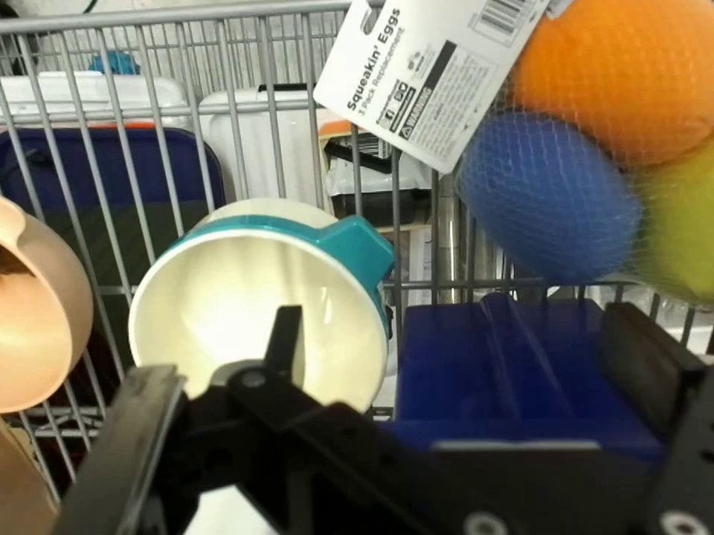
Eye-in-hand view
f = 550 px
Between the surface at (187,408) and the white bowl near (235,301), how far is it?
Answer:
The straight-line distance between the white bowl near (235,301) and the surface at (187,408) is 20.4 centimeters.
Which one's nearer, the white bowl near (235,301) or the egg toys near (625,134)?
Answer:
Comparing the white bowl near (235,301) and the egg toys near (625,134), the smaller distance from the camera belongs to the egg toys.
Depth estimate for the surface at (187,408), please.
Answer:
The camera's distance to the surface at (187,408) comes out to 11.2 centimeters.
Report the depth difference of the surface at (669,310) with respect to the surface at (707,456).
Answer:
Along the optical axis, the surface at (669,310) is offset behind the surface at (707,456) by 21.6 centimeters.
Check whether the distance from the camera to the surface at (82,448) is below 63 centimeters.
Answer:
Yes
